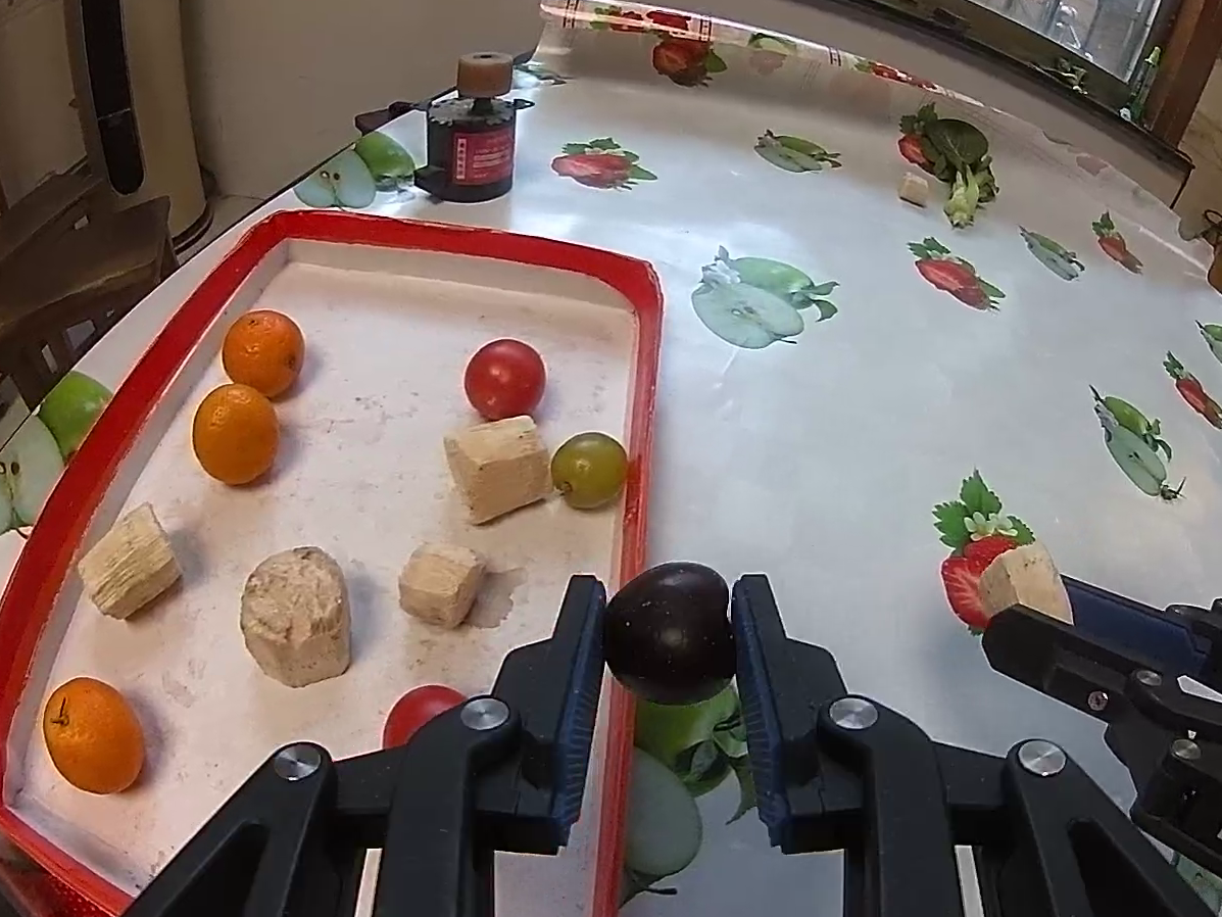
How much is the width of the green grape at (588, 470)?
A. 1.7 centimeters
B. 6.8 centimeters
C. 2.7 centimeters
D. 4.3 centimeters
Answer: C.
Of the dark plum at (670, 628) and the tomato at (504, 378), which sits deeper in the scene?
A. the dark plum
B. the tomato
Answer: B.
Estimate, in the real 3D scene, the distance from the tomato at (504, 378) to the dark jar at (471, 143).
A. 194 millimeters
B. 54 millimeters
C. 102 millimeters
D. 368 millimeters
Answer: A.
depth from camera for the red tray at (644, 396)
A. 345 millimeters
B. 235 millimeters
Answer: B.
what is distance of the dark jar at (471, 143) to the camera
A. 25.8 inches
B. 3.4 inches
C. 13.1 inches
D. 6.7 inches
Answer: C.
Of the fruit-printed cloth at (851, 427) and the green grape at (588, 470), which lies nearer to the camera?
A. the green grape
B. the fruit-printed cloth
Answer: A.
